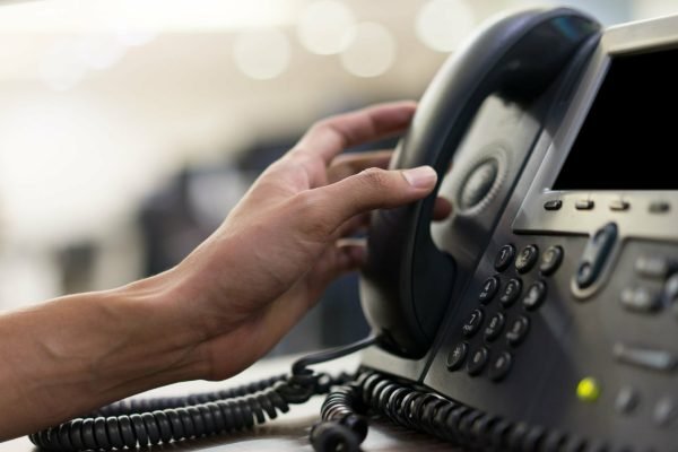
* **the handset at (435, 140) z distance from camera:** 82.5 cm.
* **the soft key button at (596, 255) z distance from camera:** 67.6 cm.
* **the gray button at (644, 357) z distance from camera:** 63.0 cm.
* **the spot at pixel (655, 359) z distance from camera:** 62.5 cm.
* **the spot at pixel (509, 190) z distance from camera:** 79.6 cm.
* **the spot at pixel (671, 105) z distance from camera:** 75.9 cm.
